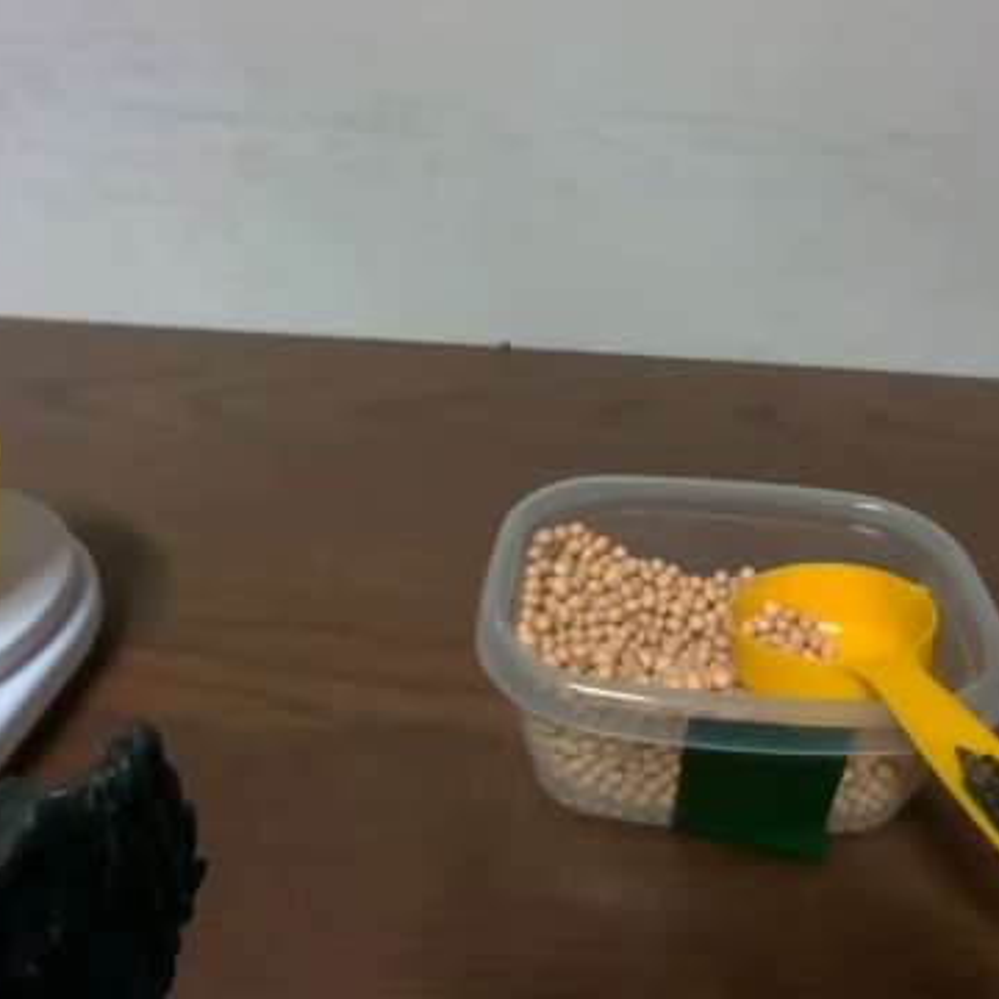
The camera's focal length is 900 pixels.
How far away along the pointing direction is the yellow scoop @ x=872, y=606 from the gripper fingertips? around 185 millimeters
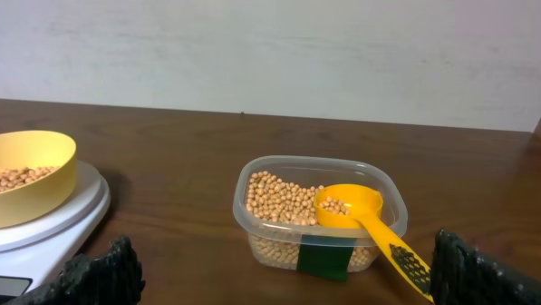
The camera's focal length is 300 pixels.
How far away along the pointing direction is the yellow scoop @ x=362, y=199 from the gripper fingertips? around 184 millimeters
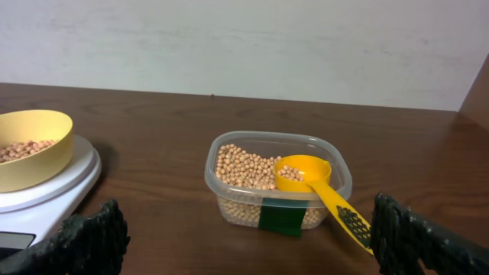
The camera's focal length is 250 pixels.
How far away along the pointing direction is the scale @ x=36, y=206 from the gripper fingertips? around 137 millimeters
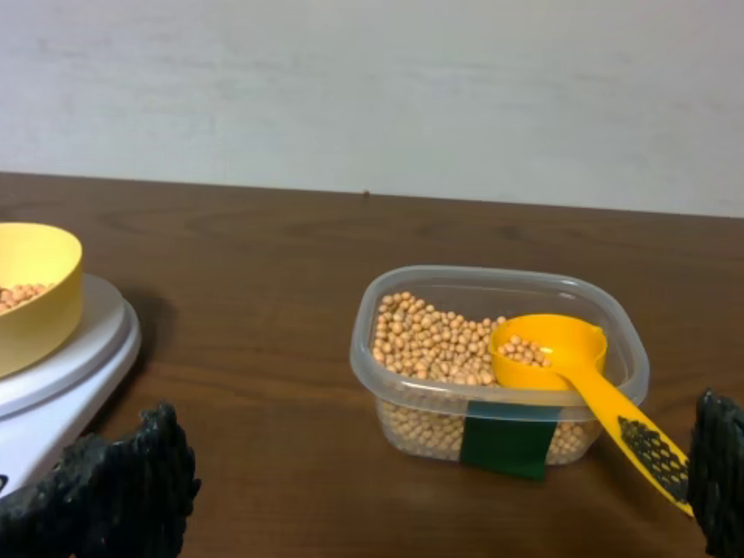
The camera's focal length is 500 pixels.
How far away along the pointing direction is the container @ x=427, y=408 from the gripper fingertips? around 122 millimeters
